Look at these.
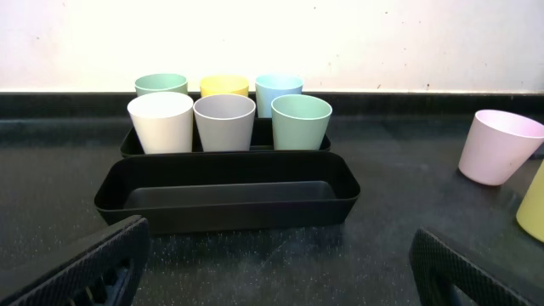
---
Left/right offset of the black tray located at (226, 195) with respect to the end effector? Just about 0.06 m left.
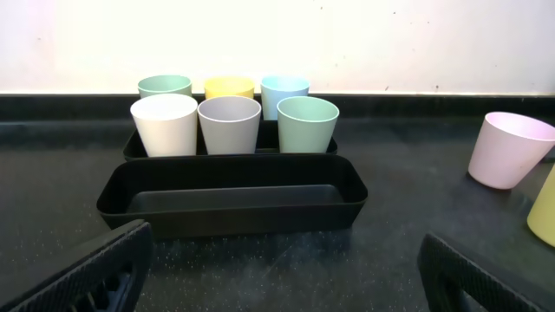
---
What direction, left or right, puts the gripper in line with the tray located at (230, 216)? Left.
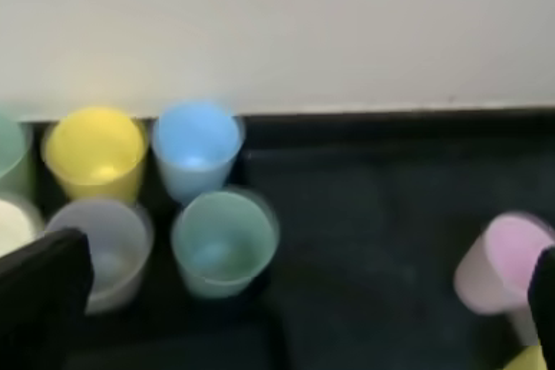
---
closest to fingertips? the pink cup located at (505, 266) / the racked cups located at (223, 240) the racked cups
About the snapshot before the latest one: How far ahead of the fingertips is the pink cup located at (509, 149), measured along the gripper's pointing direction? Roughly 0.25 m.
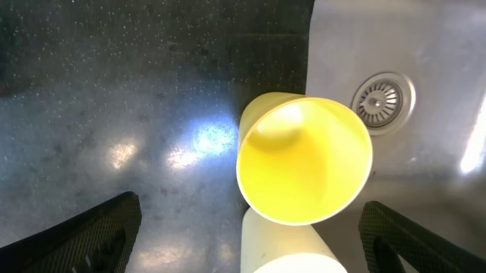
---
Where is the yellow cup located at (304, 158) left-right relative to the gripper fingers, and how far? About 0.05 m right.
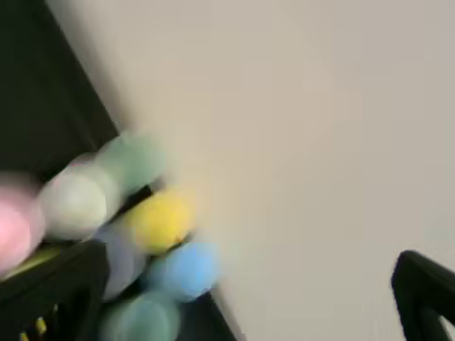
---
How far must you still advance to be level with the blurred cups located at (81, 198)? Close to 0.22 m.
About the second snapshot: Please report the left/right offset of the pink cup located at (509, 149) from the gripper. Roughly 0.27 m right.
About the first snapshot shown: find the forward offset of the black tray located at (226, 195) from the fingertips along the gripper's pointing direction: Approx. 0.19 m.
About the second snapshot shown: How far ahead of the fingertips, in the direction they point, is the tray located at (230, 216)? I'd say 0.13 m.
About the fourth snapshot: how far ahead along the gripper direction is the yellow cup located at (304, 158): 0.10 m in the pointing direction.
